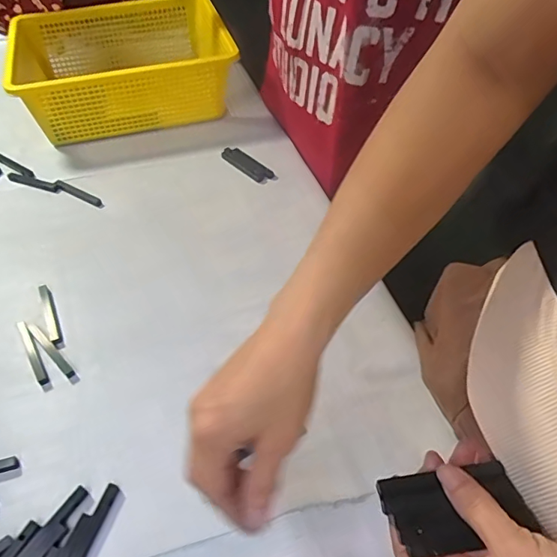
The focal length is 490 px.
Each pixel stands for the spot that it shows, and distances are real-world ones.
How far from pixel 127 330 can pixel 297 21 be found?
15.05 inches

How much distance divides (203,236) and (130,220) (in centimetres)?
9.5

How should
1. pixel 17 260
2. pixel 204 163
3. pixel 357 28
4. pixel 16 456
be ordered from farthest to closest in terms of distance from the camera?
1. pixel 204 163
2. pixel 17 260
3. pixel 357 28
4. pixel 16 456

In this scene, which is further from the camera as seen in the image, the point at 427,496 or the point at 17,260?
the point at 17,260

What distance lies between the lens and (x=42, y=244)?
0.553 m

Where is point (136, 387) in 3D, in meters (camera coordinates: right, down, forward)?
(-0.129, 0.099, 0.434)

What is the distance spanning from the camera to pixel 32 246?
550mm

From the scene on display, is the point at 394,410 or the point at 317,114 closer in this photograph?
the point at 394,410

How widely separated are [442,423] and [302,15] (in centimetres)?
43.8

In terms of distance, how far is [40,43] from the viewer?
0.728 metres

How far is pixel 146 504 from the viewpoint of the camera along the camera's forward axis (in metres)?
0.368

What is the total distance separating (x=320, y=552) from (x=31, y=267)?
410mm

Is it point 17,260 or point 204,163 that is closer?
point 17,260

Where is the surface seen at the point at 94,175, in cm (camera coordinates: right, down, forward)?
(-24.3, -13.6, 63.4)

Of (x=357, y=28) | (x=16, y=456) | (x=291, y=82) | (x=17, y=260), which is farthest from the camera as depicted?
(x=291, y=82)

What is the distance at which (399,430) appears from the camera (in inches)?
16.38

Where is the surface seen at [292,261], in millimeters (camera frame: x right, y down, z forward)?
(15, -19, 541)

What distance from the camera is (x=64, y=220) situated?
58.2 centimetres

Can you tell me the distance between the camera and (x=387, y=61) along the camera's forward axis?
1.671ft

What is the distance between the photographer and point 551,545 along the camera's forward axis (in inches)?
9.29

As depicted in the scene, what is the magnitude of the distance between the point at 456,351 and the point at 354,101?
304 mm

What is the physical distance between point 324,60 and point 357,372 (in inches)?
13.38

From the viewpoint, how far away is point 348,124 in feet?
1.834
